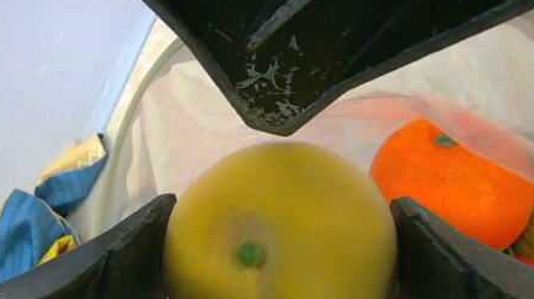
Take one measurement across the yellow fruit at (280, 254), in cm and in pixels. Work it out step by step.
True size: about 6.0 cm
Opposite edges: (164, 254), (395, 254)
Apparent size = 395 - 164 = 231 px
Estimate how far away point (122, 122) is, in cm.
57.2
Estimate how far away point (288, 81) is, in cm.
9.7
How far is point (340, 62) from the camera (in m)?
0.09
